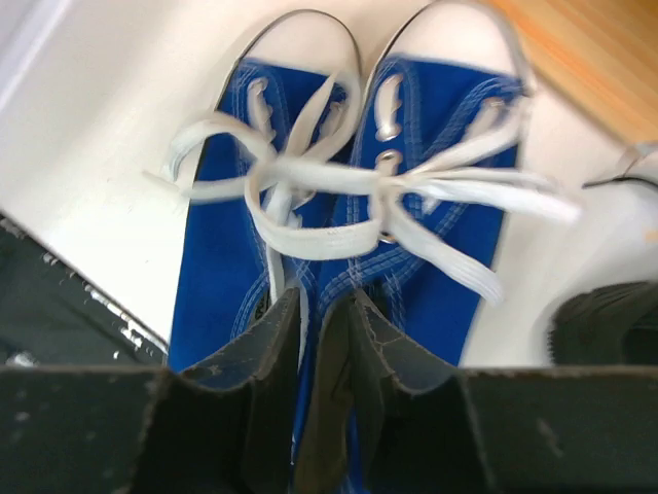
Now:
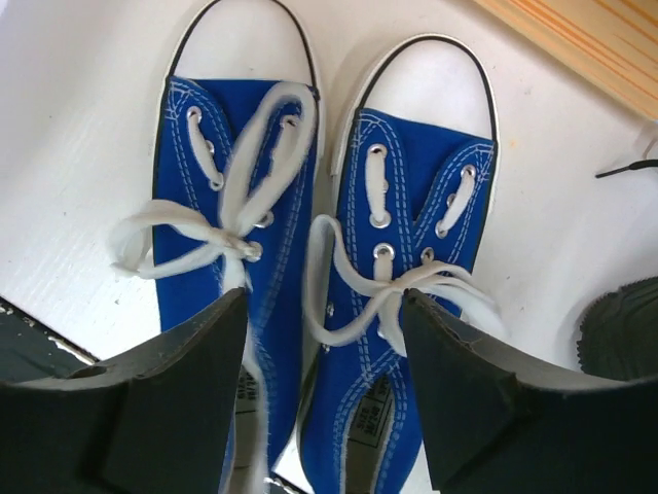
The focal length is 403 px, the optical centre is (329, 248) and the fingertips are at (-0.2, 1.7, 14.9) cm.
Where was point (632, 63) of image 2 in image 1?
[617, 94]
